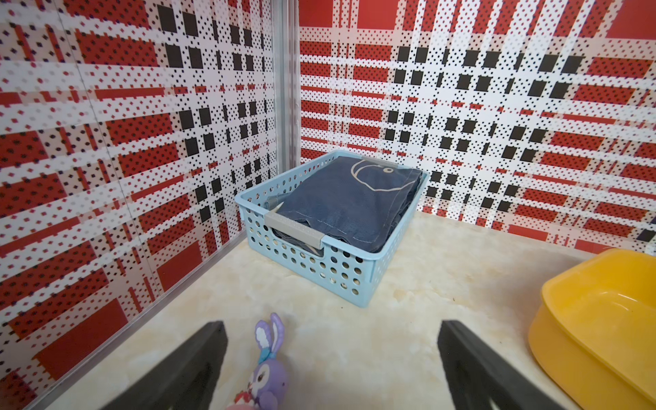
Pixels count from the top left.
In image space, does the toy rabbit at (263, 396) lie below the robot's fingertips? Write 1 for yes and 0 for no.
1.
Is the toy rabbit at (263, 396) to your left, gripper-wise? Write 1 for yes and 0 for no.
1
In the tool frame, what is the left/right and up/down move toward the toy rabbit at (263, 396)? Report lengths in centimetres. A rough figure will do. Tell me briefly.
You'd move 5 centimetres to the left and 10 centimetres down.
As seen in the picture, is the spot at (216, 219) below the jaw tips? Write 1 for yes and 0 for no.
0.
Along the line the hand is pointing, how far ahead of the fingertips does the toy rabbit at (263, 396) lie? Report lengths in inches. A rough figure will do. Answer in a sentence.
To be level with the toy rabbit at (263, 396), the gripper must still advance 1 inch.
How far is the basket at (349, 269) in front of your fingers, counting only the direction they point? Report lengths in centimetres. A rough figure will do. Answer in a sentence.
Projected onto the approach axis, the distance from the fingertips to the basket at (349, 269) comes to 13 centimetres.
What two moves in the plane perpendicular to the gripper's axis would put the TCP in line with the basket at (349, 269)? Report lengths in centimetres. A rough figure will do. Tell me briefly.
Move 2 centimetres to the right and 8 centimetres down.
